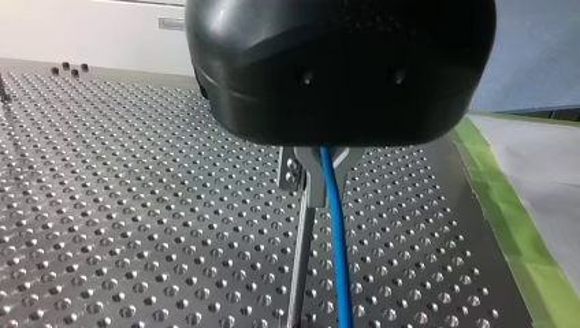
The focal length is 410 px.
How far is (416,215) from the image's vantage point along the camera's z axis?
0.367 m

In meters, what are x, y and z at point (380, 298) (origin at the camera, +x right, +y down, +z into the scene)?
(0.057, 0.080, 0.275)

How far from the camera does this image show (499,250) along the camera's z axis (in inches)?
12.98

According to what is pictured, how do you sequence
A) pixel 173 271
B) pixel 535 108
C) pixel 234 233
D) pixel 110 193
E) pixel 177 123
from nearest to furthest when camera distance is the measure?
pixel 173 271
pixel 234 233
pixel 110 193
pixel 177 123
pixel 535 108

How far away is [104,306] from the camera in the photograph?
251 millimetres

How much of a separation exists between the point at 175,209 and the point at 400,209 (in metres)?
0.193

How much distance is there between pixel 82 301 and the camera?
0.253 metres

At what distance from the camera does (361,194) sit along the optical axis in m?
0.385

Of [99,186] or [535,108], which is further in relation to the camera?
[535,108]

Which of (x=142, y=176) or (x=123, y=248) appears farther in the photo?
(x=142, y=176)

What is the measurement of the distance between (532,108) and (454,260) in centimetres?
43.0

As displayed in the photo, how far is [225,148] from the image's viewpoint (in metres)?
0.448

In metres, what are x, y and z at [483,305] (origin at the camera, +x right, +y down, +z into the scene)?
(0.125, 0.085, 0.277)

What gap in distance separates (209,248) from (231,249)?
0.053ft

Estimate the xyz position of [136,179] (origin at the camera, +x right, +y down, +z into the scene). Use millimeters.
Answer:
(-144, 3, 378)

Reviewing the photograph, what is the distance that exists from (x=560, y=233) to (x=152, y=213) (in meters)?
0.349

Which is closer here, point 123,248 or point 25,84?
point 123,248

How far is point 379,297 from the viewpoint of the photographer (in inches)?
10.85

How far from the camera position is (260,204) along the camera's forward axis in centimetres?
35.8

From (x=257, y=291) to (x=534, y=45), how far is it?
0.639m

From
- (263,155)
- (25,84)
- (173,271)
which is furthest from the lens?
(25,84)

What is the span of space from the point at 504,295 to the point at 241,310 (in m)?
0.179

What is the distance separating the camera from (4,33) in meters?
1.071
